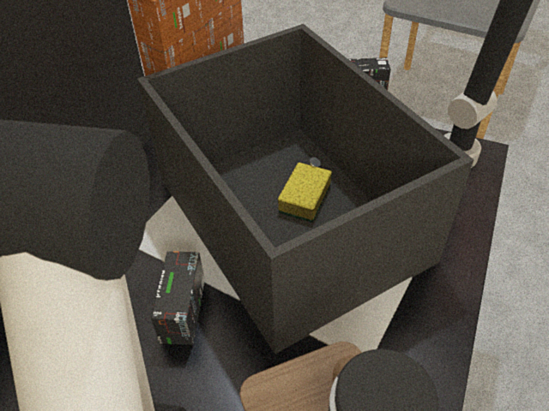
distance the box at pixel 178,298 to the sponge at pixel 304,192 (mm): 291
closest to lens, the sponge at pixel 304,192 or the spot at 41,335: spot at 41,335
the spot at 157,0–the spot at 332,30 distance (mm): 1858
